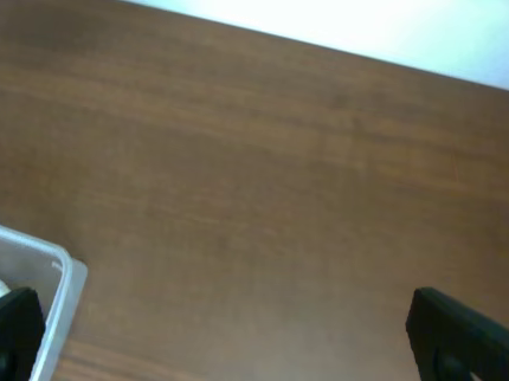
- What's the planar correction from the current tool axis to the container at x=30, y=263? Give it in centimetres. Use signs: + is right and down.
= [-19.2, 17.6]
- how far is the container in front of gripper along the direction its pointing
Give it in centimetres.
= 23.5
